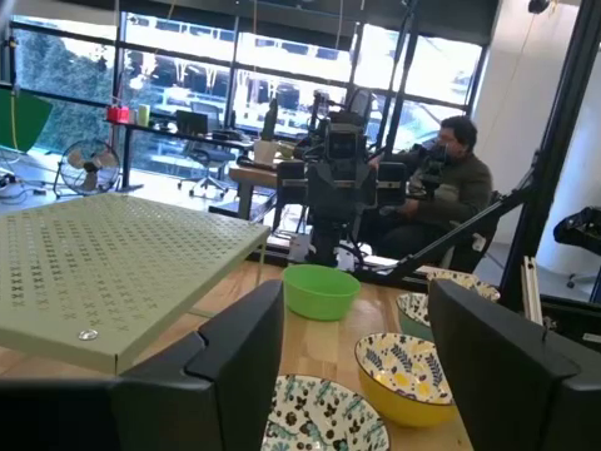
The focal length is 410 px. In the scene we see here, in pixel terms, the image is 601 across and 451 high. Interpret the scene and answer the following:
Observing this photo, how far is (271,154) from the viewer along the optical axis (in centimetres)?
215.5

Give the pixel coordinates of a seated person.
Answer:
[457, 163]

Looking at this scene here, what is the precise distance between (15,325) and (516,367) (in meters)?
0.24

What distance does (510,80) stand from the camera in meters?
3.39

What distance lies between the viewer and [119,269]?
1.002ft

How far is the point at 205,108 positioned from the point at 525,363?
4.04m

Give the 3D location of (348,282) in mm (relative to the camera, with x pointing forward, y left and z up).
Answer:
(643, -78, -91)

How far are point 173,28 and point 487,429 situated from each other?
4.30 m

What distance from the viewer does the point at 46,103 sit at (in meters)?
3.90

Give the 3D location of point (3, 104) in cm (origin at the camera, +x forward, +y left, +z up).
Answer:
(379.7, 268.6, 109.4)

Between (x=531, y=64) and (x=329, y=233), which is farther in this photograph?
(x=531, y=64)

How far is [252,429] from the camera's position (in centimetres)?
7.8

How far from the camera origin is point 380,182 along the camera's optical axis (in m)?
0.61

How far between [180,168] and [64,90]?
1.34m

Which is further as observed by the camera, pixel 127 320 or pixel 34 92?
pixel 34 92

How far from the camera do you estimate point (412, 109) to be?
3679mm

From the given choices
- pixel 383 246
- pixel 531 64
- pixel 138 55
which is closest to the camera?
pixel 383 246

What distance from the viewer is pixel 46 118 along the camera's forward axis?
3.92 meters
